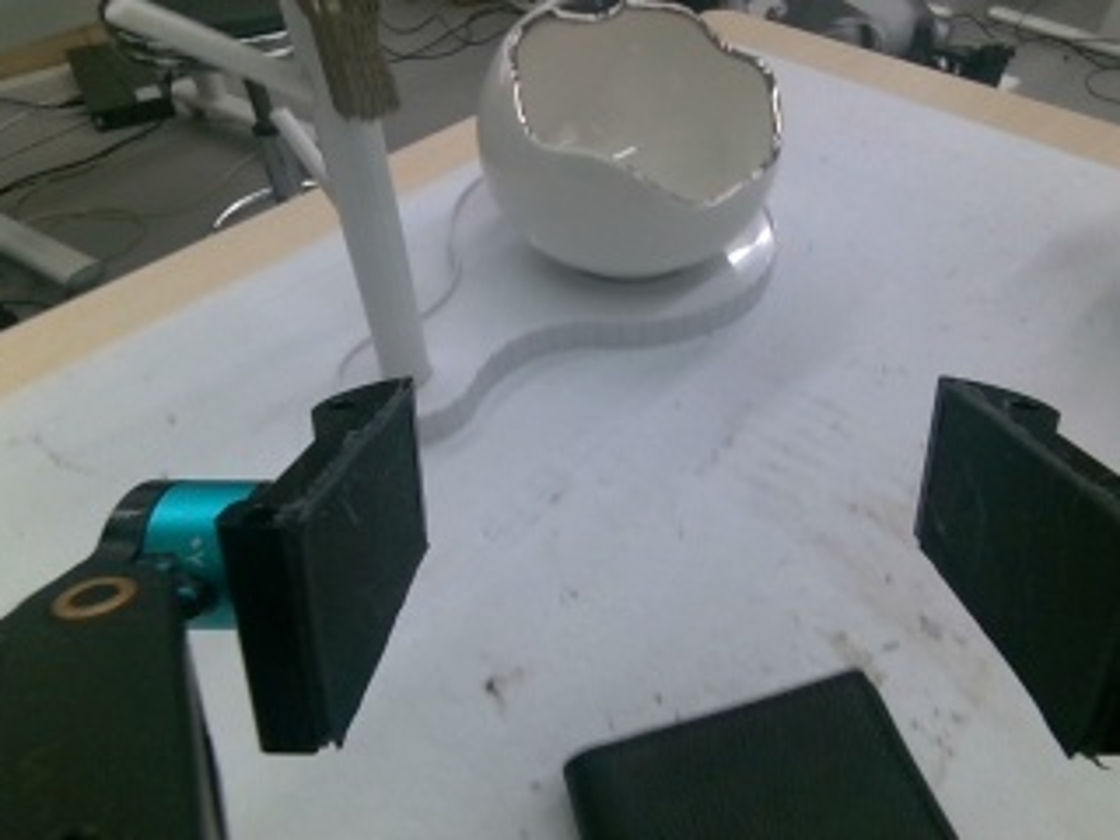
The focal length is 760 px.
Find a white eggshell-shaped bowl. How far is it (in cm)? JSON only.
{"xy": [628, 113], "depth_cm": 37.8}
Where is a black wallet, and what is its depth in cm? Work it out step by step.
Pixel: (789, 768)
Edge pixels: (575, 756), (911, 756)
Apparent span = 911 - 575 = 336 px
Real span ~ 9.2 cm
Depth = focal length * real span / apparent span = 760 * 9.2 / 336 = 20.8 cm
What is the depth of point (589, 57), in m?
0.345
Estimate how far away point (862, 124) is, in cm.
50.2
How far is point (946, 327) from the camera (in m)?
0.361
